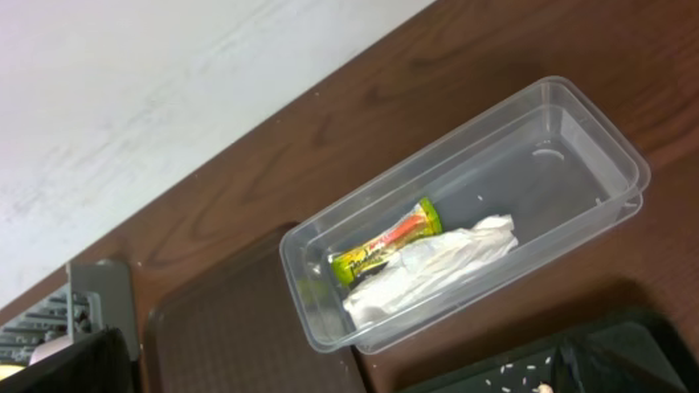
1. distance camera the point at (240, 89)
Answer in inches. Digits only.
23.7
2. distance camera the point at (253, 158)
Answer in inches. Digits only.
25.5
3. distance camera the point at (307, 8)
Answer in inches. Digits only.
21.4
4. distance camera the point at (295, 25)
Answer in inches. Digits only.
21.9
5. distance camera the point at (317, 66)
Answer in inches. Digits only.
24.5
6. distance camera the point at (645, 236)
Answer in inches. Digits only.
16.0
